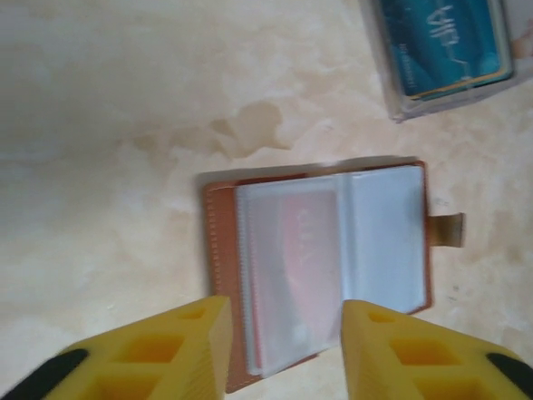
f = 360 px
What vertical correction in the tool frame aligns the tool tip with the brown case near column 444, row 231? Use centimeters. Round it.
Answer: Down 6 cm
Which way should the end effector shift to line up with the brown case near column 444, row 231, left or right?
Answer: Right
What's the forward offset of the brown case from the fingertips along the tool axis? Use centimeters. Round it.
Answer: Approximately 13 cm
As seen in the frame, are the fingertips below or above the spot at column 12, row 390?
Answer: Above
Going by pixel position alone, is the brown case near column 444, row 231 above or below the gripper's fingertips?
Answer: Above
